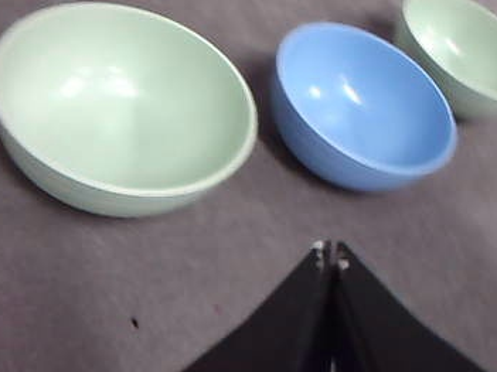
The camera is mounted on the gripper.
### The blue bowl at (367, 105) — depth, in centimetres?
About 50.1 cm from the camera.

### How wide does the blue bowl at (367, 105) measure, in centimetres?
Something like 13.4 cm.

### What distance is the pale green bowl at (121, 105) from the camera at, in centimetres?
Maybe 40.1 cm.

